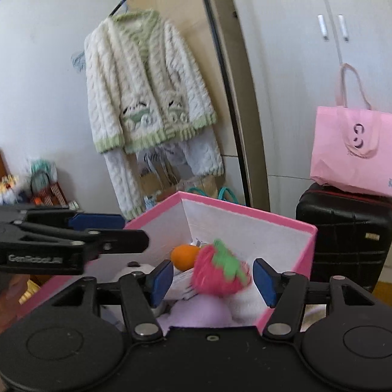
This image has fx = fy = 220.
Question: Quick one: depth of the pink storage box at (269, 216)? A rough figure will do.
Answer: 0.23 m.

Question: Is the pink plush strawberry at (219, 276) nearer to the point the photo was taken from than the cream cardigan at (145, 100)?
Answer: Yes.

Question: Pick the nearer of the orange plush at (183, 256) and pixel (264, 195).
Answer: The orange plush at (183, 256).

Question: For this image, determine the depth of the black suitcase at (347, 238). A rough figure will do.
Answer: 0.57 m.

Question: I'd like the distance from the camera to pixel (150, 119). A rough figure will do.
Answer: 0.87 m.

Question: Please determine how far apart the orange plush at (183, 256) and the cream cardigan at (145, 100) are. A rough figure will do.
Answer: 0.73 m.

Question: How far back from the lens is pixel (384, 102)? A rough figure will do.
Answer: 0.49 m.

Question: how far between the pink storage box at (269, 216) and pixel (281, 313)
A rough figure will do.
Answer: 0.18 m.

